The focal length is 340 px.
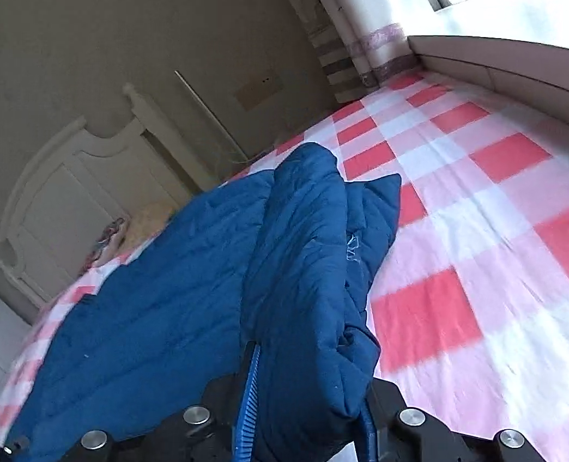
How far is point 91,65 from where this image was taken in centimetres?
113.3

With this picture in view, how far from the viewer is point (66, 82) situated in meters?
1.162

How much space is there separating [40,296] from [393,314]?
7.520 feet

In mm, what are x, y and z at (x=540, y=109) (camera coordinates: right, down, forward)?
(249, -131, 251)

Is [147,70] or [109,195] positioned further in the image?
[109,195]

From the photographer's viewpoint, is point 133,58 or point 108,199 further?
point 108,199

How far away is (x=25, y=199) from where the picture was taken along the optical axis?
1400 mm

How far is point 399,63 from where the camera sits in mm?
517

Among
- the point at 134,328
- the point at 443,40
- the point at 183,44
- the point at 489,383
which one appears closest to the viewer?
the point at 489,383

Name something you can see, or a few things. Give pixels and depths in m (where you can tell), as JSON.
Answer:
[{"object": "window ledge", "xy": [564, 73]}, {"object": "checked bed cover", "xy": [536, 248], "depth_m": 0.167}]

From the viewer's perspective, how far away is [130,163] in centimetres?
131.6

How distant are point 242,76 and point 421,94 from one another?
2.918 ft

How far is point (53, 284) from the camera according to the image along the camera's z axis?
169.7 centimetres

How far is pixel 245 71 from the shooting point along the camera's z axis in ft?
3.841

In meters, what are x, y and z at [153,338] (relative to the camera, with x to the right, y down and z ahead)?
(-0.101, 0.080, 0.238)

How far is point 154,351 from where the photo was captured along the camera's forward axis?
8.94 inches

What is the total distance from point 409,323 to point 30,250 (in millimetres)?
2083

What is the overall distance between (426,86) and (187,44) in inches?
39.16
